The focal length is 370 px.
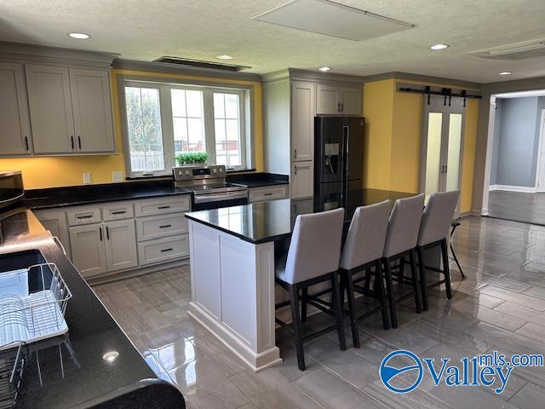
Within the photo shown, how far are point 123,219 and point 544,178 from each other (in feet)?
32.5

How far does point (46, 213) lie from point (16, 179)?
0.39 meters

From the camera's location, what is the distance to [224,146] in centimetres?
527

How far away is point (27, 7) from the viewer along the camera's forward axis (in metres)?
2.42

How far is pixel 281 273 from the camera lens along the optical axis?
2.48 meters

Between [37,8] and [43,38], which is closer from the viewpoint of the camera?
[37,8]

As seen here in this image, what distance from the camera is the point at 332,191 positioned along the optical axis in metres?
5.45

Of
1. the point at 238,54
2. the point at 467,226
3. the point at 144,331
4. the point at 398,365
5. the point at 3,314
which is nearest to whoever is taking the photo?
the point at 3,314

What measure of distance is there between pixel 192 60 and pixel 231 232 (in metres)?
2.53

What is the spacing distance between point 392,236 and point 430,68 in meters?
3.08

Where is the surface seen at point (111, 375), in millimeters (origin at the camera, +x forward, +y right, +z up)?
(843, -363, -384)

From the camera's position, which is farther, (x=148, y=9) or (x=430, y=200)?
(x=430, y=200)

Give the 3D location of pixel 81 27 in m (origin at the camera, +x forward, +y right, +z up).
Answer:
(2.87, -1.47, 1.36)

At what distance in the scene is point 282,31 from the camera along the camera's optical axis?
305 cm

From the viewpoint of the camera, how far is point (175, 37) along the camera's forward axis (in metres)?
3.21

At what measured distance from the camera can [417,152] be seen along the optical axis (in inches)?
225

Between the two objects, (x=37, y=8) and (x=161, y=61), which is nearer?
(x=37, y=8)

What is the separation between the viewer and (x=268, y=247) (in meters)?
2.37

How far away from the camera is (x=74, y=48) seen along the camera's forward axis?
3523mm

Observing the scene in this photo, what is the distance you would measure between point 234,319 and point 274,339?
1.05ft

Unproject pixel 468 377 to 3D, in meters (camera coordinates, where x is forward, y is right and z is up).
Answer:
(2.31, 1.21, -1.07)

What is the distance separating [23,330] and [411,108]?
5523 mm

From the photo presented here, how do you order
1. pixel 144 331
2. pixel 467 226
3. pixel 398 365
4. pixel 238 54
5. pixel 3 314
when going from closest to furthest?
1. pixel 3 314
2. pixel 398 365
3. pixel 144 331
4. pixel 238 54
5. pixel 467 226
